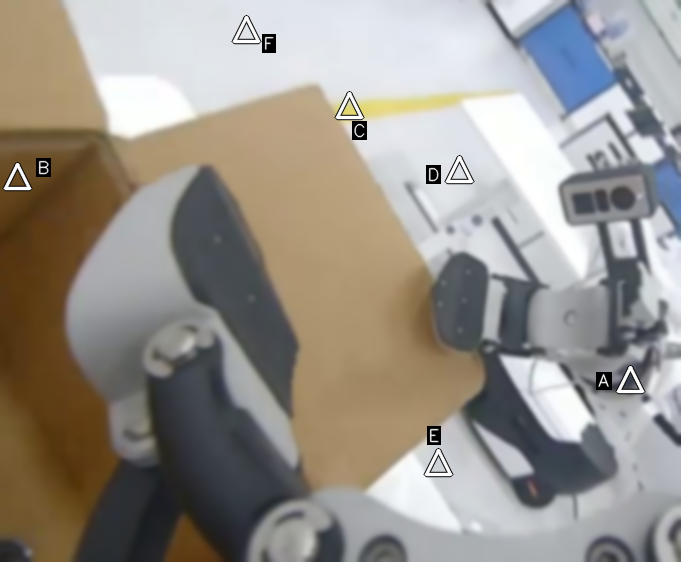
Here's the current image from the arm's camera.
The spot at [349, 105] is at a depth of 2.44 m.
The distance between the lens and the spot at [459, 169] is 3.09 m.
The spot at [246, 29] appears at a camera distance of 2.08 m.
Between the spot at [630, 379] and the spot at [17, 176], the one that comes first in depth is the spot at [17, 176].
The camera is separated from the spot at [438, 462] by 1.72 m.
